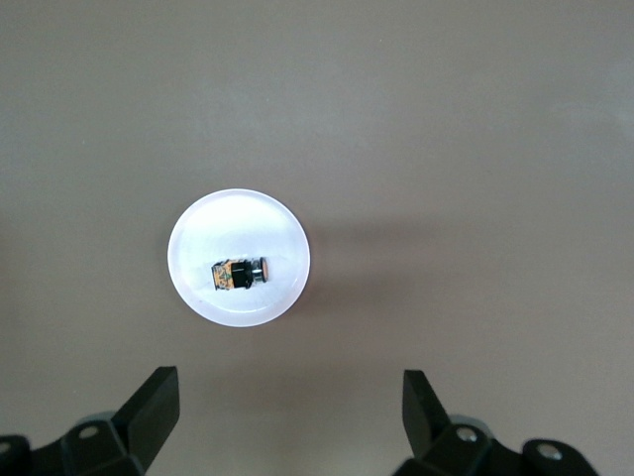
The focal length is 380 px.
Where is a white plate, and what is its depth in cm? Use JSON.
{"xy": [236, 223], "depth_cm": 50.9}
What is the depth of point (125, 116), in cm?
48.2
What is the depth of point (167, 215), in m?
0.507
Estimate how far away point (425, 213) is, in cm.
52.0
